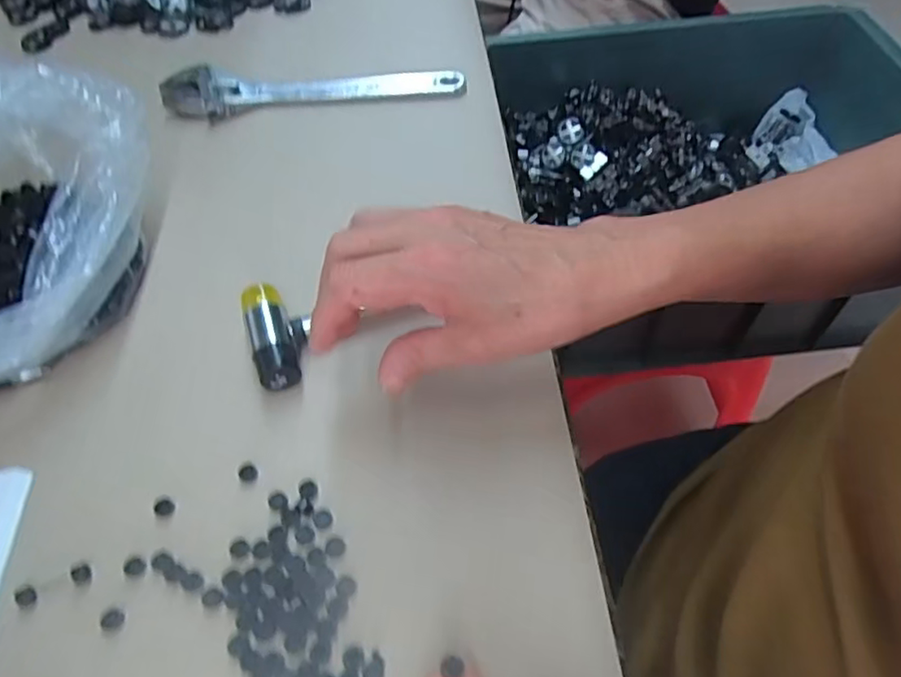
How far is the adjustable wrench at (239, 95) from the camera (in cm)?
49.6
